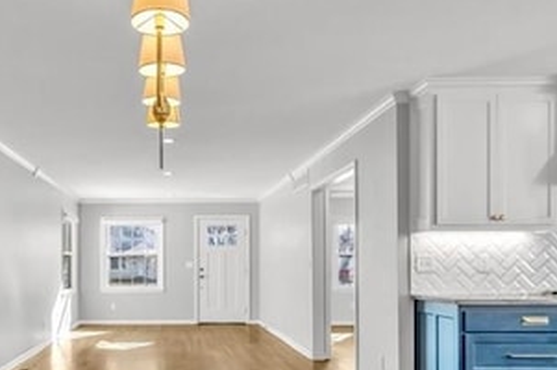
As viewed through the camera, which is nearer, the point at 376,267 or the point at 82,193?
the point at 376,267

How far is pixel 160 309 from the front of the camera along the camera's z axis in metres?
10.1

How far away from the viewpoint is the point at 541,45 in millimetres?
3867

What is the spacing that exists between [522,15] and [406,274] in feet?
6.10

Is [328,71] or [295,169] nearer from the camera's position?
[328,71]

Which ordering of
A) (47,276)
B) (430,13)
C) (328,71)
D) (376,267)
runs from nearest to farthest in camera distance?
(430,13) < (328,71) < (376,267) < (47,276)

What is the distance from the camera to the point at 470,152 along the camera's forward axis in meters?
4.42

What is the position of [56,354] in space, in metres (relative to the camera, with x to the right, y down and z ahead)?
(-2.77, 2.11, 6.61)

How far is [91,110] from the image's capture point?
180 inches

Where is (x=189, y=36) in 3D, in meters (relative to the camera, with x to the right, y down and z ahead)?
(-0.51, -0.82, 3.29)

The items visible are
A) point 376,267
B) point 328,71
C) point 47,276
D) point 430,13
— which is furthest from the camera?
point 47,276

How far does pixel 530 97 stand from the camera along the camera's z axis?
179 inches

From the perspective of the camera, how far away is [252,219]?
34.9 ft

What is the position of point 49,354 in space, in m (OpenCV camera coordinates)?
(-2.86, 2.11, 6.59)

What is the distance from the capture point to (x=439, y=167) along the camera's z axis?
14.3 ft

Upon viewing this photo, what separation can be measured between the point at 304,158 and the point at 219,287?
4.29 meters

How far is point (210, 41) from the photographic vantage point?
339cm

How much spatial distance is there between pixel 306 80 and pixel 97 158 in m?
3.22

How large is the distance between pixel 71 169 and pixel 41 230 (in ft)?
3.00

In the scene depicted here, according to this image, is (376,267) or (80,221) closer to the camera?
(376,267)

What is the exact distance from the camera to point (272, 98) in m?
4.56

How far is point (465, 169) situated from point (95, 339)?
19.2 feet

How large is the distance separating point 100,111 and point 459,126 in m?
2.69
